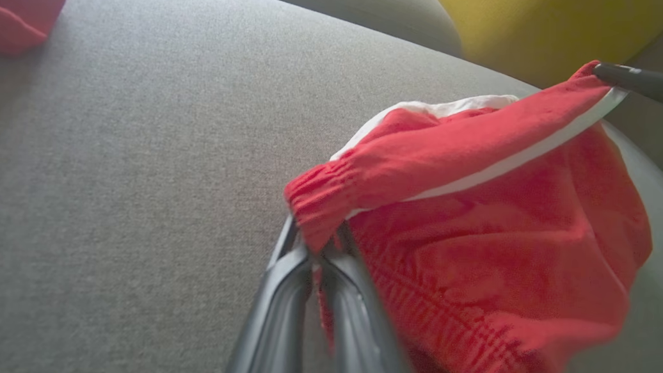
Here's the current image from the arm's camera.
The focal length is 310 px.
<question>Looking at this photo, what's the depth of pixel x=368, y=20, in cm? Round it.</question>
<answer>50 centimeters</answer>
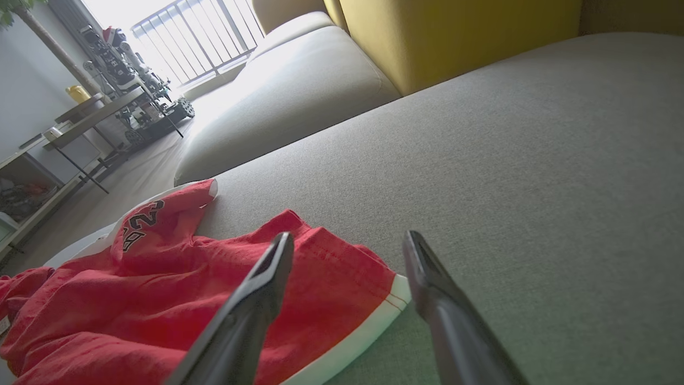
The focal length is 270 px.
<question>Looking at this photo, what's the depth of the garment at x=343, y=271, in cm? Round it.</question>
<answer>17 centimeters</answer>
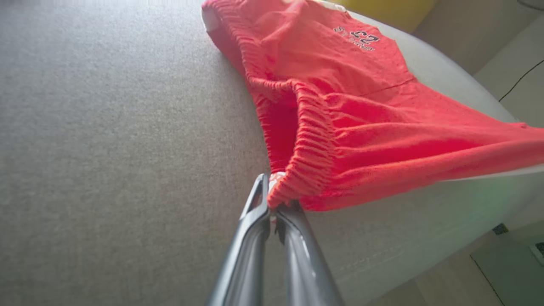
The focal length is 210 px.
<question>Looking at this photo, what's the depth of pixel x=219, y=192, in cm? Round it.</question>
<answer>12 centimeters</answer>
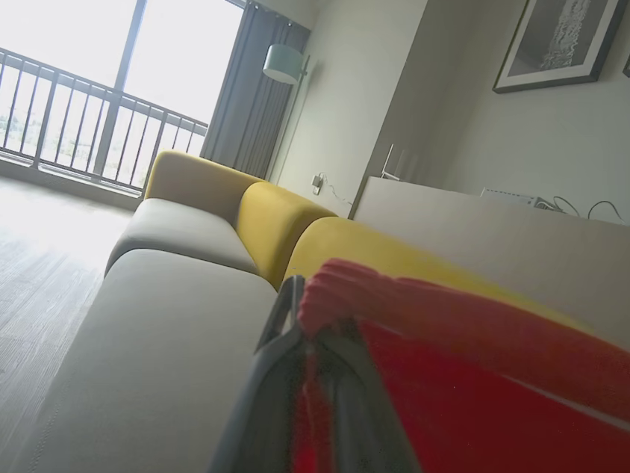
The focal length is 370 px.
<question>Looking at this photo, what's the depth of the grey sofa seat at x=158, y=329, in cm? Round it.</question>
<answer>75 centimeters</answer>
